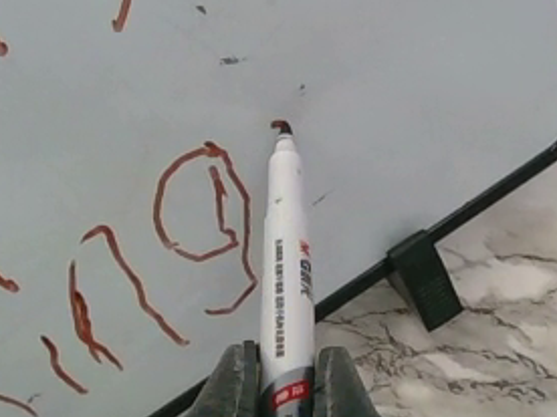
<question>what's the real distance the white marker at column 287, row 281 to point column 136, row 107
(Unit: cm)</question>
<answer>Estimated: 5.7 centimeters.</answer>
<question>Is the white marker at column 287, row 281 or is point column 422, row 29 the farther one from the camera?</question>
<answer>Point column 422, row 29, it's more distant.</answer>
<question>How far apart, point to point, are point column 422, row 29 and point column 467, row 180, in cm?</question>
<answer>Roughly 4.9 centimeters in a straight line.</answer>
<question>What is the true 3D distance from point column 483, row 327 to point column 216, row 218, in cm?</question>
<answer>That's roughly 10.0 centimeters.</answer>
